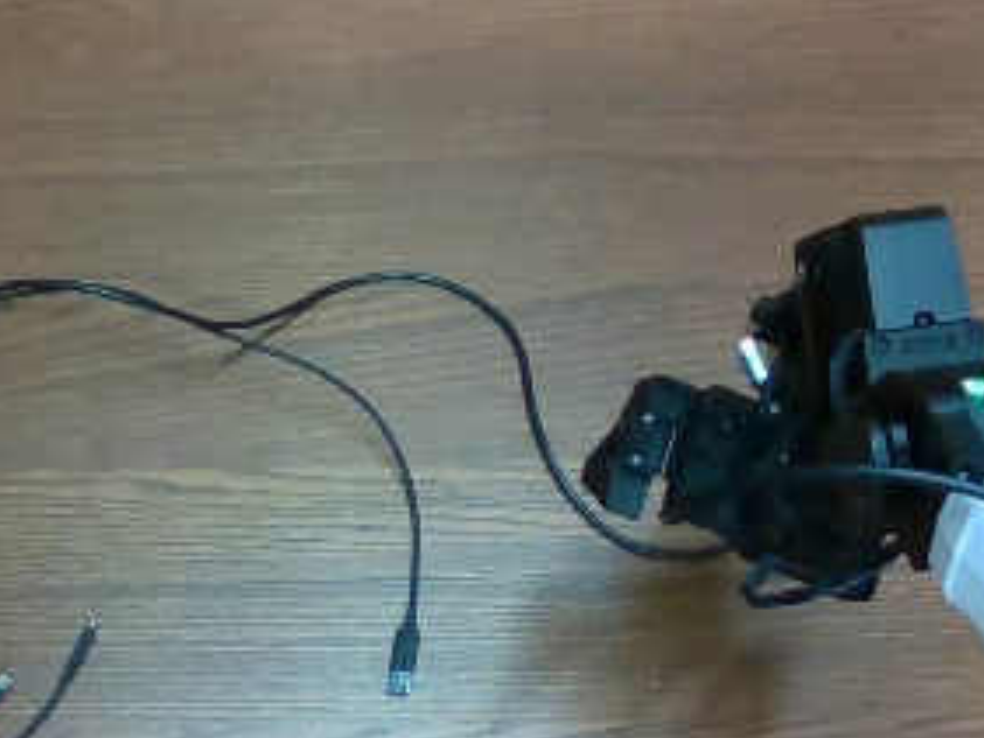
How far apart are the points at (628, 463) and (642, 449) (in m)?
0.010
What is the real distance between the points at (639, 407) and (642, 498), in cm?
4.2
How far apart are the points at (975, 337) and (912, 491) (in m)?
0.089
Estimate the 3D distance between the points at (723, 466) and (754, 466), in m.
0.021
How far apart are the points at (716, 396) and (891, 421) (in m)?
0.163
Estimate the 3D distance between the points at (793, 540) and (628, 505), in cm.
7.5
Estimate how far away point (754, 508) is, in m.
0.712
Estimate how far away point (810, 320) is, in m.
0.659
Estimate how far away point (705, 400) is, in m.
0.728
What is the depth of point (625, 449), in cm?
73.8
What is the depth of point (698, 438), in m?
0.725
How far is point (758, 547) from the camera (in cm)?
72.8
